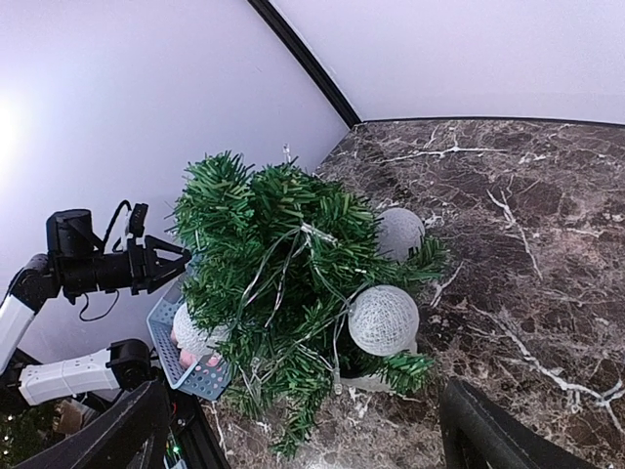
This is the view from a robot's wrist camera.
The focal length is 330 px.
**Question:** I want the one farther from the camera, pixel (185, 237) or pixel (369, 164). Answer in a sentence.
**Answer:** Comparing pixel (369, 164) and pixel (185, 237), the more distant object is pixel (369, 164).

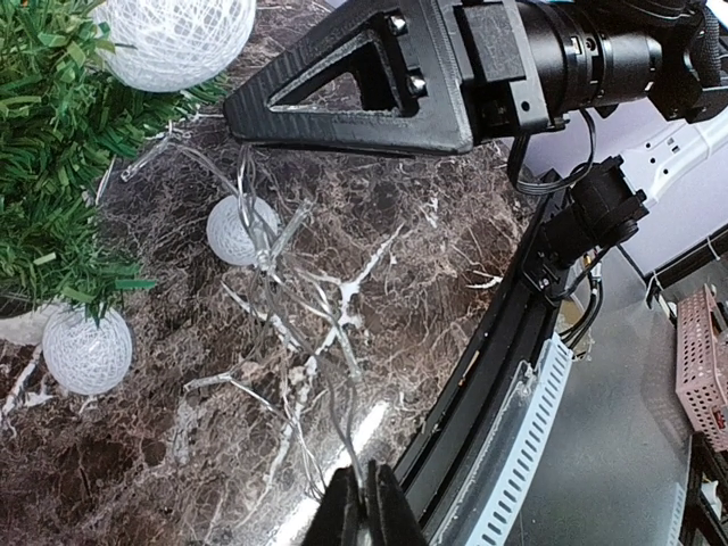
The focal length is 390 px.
**Question:** I want the one farther from the camera, pixel (472, 131) or pixel (462, 486). Answer in a sentence.
**Answer:** Comparing pixel (462, 486) and pixel (472, 131), the more distant object is pixel (462, 486).

